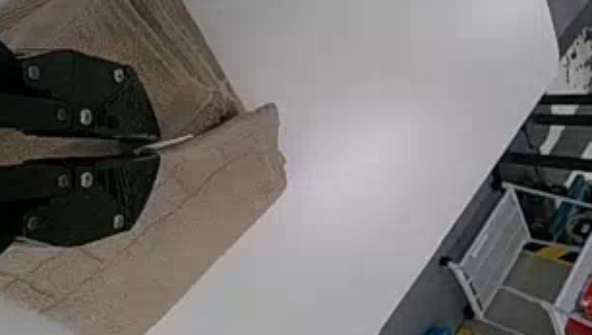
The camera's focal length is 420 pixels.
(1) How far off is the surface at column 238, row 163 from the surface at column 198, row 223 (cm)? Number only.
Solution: 5.1
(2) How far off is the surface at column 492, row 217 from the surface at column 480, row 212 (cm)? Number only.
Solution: 6.9
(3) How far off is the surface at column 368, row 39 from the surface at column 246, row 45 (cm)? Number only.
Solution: 14.3
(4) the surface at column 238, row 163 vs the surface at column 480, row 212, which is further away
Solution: surface at column 480, row 212
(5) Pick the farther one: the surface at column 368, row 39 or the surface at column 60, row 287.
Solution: surface at column 368, row 39
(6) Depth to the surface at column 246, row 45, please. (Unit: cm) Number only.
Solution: 34.7
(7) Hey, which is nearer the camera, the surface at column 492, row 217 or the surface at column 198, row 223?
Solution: surface at column 198, row 223
